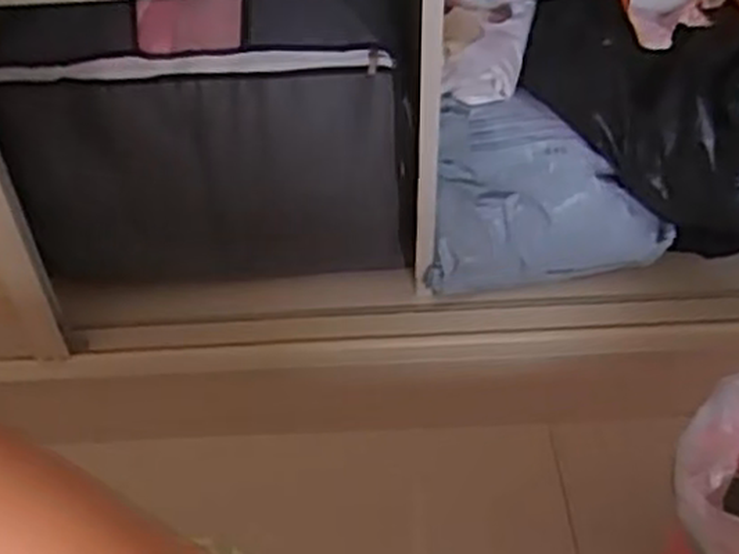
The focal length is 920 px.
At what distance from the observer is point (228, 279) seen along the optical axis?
112.0cm

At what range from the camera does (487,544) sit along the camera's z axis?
1.375m

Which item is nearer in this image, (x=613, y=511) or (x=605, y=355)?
(x=605, y=355)

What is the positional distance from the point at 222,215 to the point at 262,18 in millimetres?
247

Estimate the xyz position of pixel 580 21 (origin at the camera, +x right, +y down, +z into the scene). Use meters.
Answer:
(0.250, -0.303, 1.101)

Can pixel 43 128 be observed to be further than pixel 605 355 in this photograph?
No

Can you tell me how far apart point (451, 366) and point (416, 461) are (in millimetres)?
193

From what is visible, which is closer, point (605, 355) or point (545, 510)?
point (605, 355)

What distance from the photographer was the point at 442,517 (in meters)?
1.308

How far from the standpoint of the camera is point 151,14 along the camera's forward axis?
89.8 centimetres

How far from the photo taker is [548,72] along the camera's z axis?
44.67 inches

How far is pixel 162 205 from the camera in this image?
41.04 inches

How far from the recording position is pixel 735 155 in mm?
971

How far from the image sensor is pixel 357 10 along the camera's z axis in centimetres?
89.1

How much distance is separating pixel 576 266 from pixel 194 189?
1.517ft

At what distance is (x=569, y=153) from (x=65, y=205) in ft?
1.889

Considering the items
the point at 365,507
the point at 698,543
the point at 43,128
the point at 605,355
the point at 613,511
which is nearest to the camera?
the point at 698,543

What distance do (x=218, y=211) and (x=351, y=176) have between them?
0.160 metres

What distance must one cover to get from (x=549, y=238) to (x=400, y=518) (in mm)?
471

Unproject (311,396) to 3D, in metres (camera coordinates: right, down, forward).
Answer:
(-0.070, 0.144, 1.106)

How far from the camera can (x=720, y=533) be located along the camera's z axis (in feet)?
2.449

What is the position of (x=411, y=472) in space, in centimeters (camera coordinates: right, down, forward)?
(5.5, 26.2, 123.4)

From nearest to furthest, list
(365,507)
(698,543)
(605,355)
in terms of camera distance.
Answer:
(698,543) → (605,355) → (365,507)
